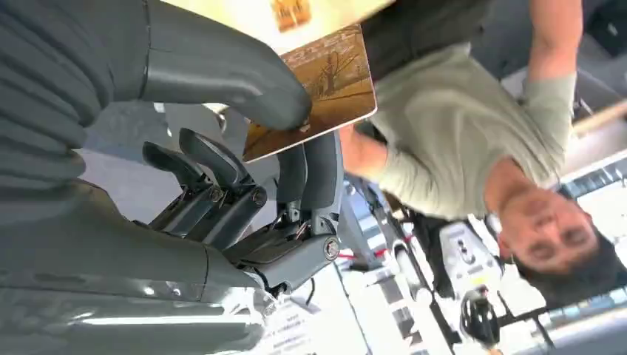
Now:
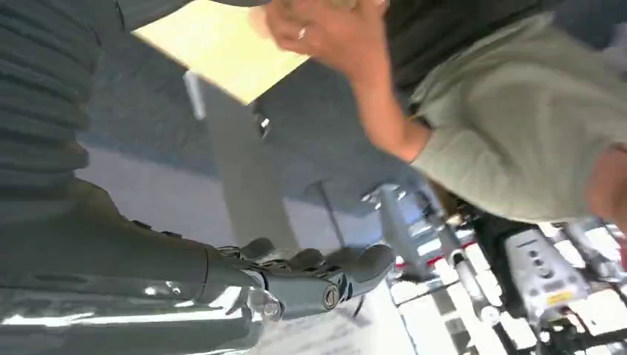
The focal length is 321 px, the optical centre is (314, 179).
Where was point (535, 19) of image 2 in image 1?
[456, 50]
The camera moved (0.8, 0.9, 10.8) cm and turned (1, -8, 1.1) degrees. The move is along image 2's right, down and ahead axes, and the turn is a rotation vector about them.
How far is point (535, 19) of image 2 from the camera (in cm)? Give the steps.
Match in image 1: (456, 50)
Lens distortion: small
Without the rotation = (456, 50) rotated by (-1, 8, -1.1) degrees = (509, 44)
Disparity in x = 509 - 535 = -26 px
Pixels from centre = 509 - 314 = 195 px
Depth = (focal length * move right - pixels from centre * move ahead) / disparity = (321 * 0.8 - 195 * 10.8) / (-26) = (256.8 - 2106) / (-26) = -1849.2 / (-26) = 71.1 cm
